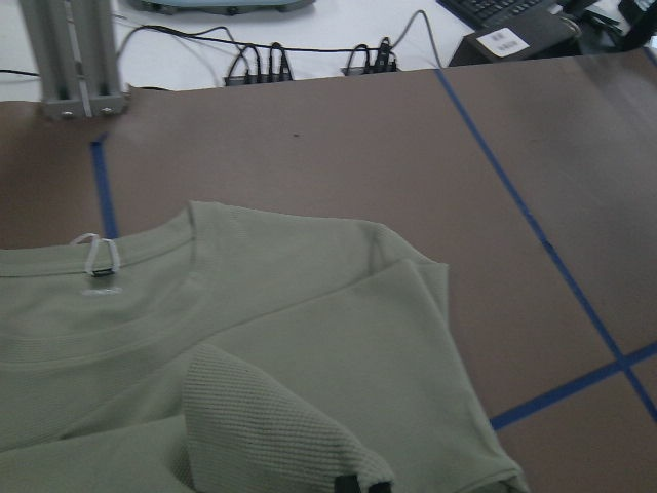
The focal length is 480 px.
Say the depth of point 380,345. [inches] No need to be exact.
15 inches
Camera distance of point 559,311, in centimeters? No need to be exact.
45 centimeters
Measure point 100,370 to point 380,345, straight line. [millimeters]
208 millimeters
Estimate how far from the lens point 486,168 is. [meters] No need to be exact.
0.53 meters
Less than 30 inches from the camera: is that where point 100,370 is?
yes
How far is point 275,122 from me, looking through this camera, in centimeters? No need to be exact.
49 centimeters
